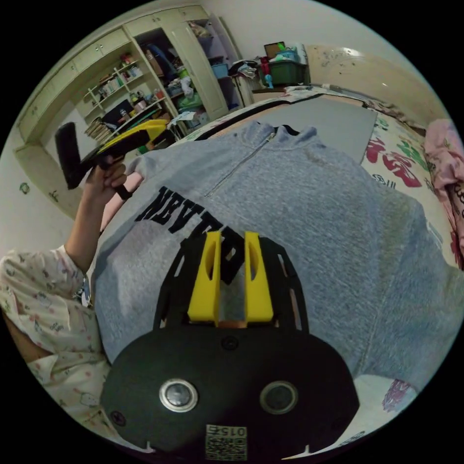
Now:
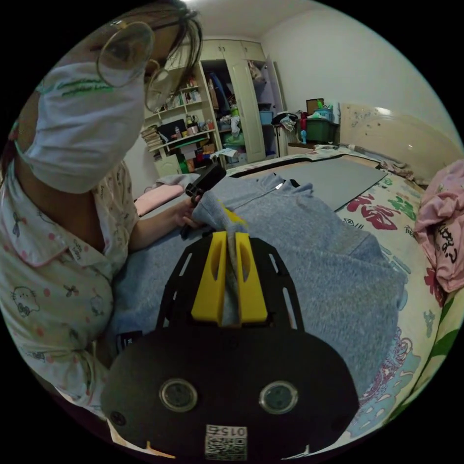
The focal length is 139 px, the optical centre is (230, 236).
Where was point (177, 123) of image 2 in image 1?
[121, 105]
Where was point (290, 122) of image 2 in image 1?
[250, 69]
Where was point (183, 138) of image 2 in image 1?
[132, 118]
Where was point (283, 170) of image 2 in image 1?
[263, 117]
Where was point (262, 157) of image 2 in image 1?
[225, 112]
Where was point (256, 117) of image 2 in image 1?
[209, 73]
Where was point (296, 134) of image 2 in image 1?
[260, 80]
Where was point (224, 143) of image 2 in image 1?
[179, 109]
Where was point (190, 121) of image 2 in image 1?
[135, 98]
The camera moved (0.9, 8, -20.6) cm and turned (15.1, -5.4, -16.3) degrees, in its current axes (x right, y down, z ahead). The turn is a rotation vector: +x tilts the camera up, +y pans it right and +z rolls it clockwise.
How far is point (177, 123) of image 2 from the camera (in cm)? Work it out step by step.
In image 1: (121, 105)
Lens distortion: too large to triangulate
Depth ~ 271.3 cm
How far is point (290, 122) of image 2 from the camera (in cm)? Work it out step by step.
In image 1: (250, 69)
Lens distortion: too large to triangulate
Depth ~ 217.1 cm
